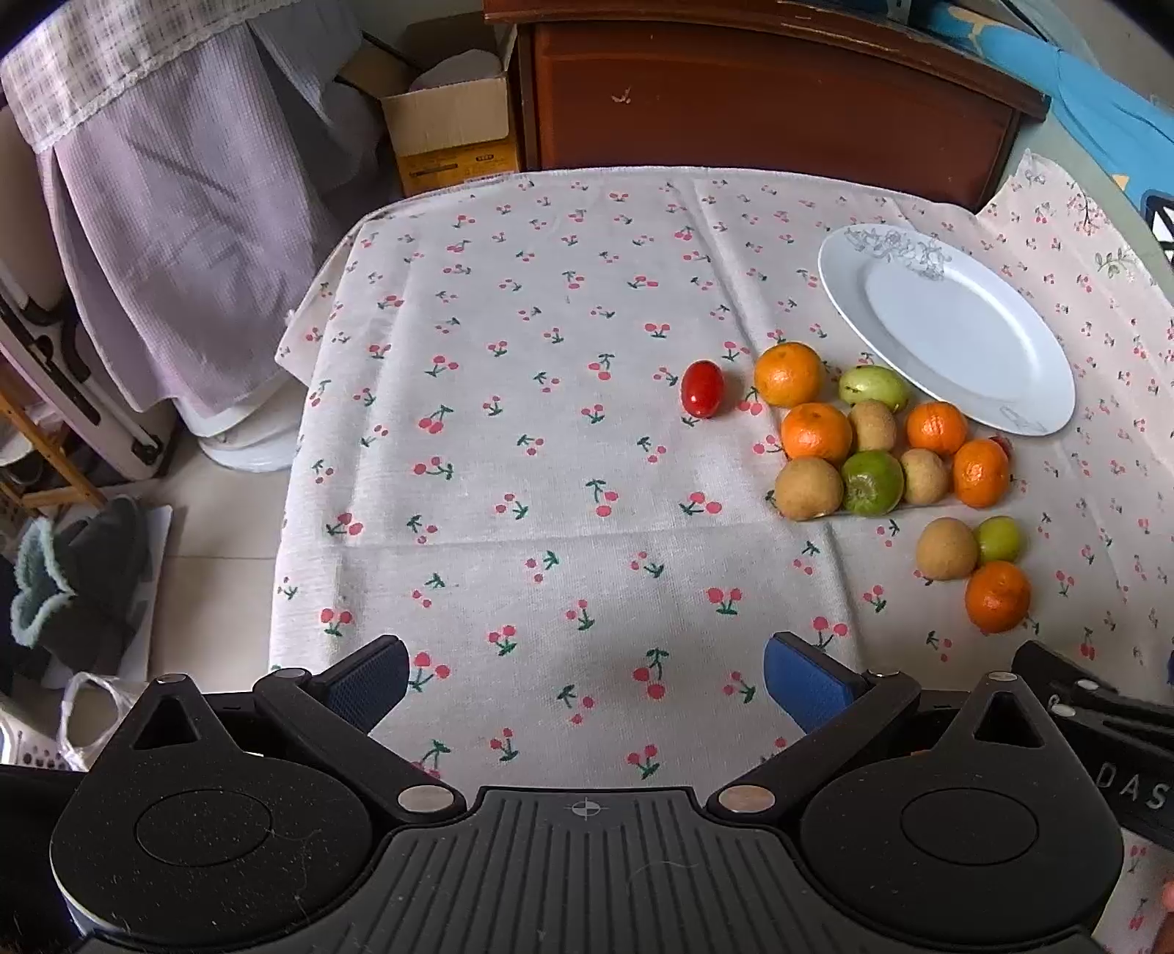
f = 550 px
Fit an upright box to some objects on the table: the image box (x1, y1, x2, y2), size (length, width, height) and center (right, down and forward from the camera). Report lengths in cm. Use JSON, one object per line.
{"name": "orange tangerine", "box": [965, 561, 1031, 634], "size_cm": [3.1, 2.7, 2.7], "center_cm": [17.4, 5.1, 18.4]}
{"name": "brown round fruit", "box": [916, 517, 979, 580], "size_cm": [2.7, 2.2, 2.3], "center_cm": [15.4, 3.2, 19.9]}
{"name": "green fruit", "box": [841, 451, 904, 517], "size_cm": [2.9, 2.3, 2.5], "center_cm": [12.3, 0.5, 21.7]}
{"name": "brown round fruit", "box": [900, 448, 950, 506], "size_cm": [2.3, 2.1, 2.4], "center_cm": [15.3, 0.1, 22.0]}
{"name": "brown round fruit", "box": [774, 457, 844, 521], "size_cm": [2.7, 2.1, 2.1], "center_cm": [9.3, 0.6, 21.9]}
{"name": "orange tangerine", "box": [780, 402, 853, 465], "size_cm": [3.2, 2.4, 2.2], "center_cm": [10.3, -1.7, 23.4]}
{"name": "brown round fruit", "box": [848, 399, 897, 452], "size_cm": [2.3, 2.1, 2.1], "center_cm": [13.5, -2.2, 23.7]}
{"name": "orange tangerine", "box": [754, 342, 824, 408], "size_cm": [3.3, 2.5, 2.6], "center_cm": [9.6, -4.7, 25.1]}

